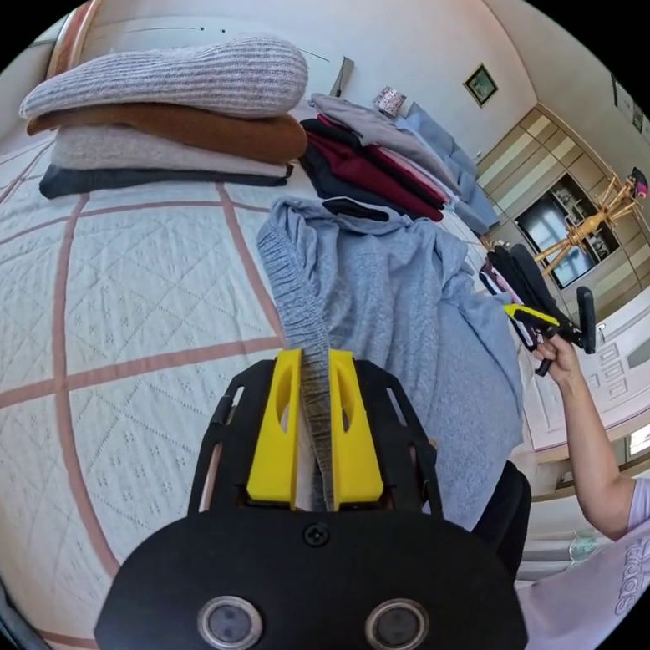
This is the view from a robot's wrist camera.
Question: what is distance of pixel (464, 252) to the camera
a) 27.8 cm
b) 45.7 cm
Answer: b) 45.7 cm

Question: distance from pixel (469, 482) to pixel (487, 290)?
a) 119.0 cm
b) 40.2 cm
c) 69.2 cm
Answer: c) 69.2 cm

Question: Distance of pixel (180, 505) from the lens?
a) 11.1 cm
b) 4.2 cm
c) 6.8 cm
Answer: a) 11.1 cm

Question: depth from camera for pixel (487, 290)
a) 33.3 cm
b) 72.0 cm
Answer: b) 72.0 cm

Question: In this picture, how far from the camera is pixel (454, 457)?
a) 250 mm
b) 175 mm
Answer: a) 250 mm

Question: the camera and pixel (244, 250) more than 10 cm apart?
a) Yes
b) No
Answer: a) Yes

